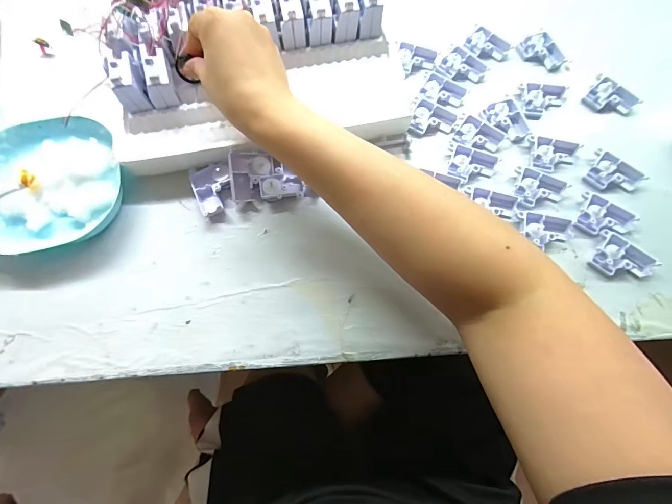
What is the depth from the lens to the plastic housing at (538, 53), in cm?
36.8
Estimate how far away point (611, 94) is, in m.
0.34
